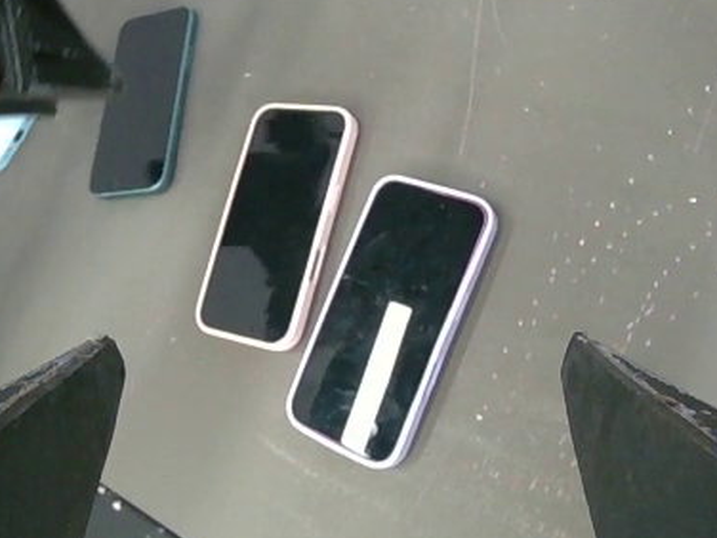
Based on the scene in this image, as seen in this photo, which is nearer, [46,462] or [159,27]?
[46,462]

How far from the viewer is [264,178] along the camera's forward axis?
46.6 cm

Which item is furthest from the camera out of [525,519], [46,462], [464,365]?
[464,365]

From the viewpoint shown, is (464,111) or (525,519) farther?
(464,111)

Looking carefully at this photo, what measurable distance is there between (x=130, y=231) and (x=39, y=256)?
0.090 m

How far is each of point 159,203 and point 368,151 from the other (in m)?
0.162

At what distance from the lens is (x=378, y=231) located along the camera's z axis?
0.419 meters

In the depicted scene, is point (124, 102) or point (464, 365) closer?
point (464, 365)

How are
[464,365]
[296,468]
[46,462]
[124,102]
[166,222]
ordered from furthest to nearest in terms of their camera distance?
[124,102] → [166,222] → [296,468] → [464,365] → [46,462]

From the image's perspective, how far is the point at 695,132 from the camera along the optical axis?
36.6cm

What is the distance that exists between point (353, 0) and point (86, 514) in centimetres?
41.6

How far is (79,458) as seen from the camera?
0.127 meters

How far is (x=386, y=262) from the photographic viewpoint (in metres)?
0.412

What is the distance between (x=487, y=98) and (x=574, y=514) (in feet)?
0.739

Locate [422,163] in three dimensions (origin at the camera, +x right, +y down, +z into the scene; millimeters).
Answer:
(37, -61, 431)

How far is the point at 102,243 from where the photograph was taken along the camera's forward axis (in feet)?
1.748

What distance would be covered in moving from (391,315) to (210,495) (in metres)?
0.154

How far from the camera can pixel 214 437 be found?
1.472ft

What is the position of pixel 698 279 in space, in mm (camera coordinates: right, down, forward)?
(159, 5, 348)

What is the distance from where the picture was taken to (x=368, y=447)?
1.284ft

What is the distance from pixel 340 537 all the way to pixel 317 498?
0.079 feet

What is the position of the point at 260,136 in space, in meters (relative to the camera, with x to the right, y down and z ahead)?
(-0.063, -0.085, 0.476)

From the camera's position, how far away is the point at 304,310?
43.2 cm
